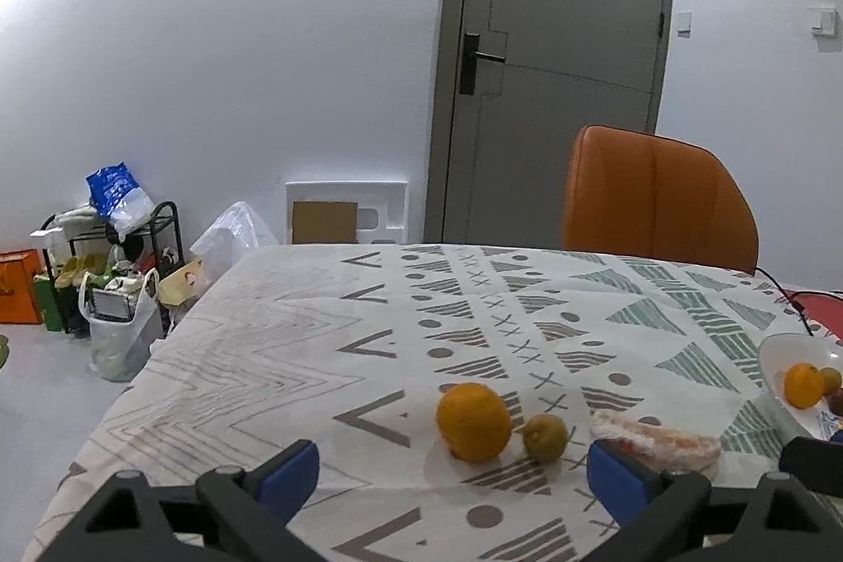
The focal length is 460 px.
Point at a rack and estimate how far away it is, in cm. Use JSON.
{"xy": [178, 233], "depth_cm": 151.2}
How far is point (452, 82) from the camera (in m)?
1.429
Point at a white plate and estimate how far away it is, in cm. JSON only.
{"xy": [782, 350], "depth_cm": 31.8}
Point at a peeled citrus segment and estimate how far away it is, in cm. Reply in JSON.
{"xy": [665, 449], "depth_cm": 23.5}
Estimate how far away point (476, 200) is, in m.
1.658
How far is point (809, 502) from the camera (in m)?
0.069
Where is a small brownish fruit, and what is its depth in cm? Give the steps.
Location: (545, 437)
Opposite edges: (524, 445), (568, 431)
Apparent size = √((568 − 524)² + (445 − 431)²) = 46 px
Real size ≈ 2.6 cm
Depth = focal length × real size / apparent size = 460 × 2.6 / 46 = 26.0 cm
